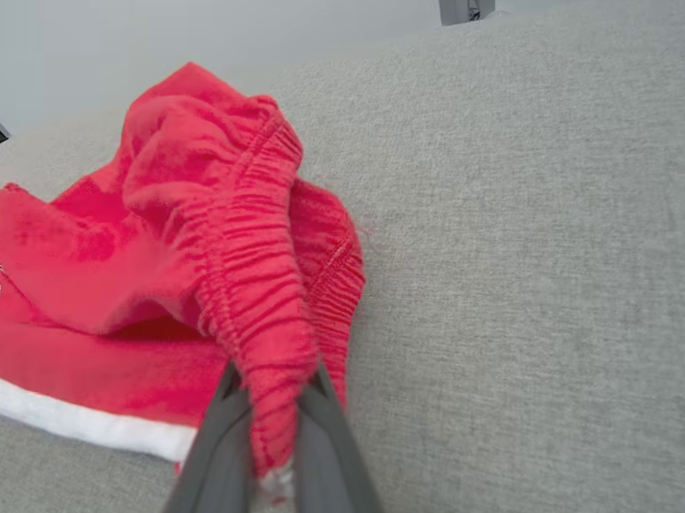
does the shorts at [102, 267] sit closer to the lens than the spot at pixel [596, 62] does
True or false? True
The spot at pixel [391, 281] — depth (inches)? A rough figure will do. 7
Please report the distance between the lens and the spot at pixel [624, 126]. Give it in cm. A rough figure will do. 21
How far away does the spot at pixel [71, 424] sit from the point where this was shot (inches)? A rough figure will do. 6
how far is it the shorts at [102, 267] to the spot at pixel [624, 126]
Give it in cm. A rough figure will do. 24
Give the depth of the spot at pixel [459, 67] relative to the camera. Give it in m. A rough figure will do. 0.29
